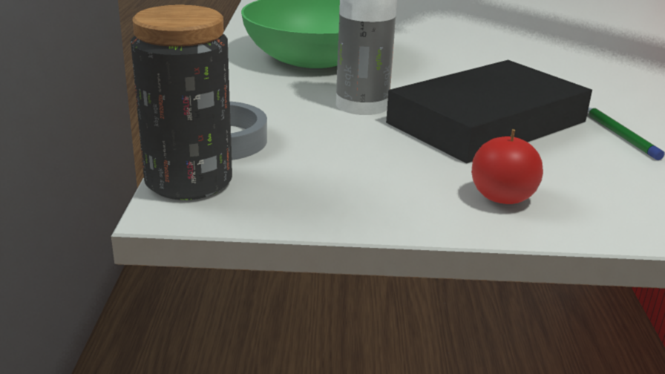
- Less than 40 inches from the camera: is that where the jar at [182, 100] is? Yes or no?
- yes
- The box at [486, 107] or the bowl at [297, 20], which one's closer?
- the box
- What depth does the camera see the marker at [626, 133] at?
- 30.6 inches
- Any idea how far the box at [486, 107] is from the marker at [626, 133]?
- 6.2 inches
